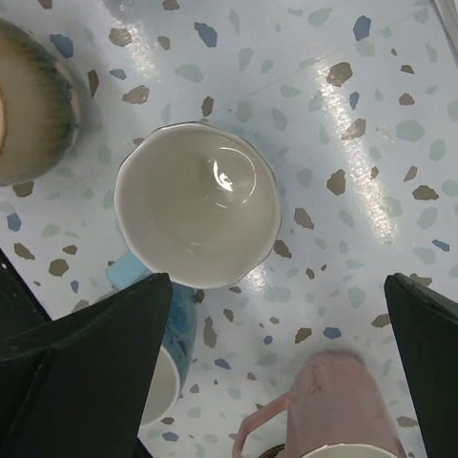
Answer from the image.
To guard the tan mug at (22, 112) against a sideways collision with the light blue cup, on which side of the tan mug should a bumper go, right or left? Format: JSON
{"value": "right"}

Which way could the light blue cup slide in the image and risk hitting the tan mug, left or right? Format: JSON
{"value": "left"}

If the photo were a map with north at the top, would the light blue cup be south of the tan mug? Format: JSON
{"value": "yes"}

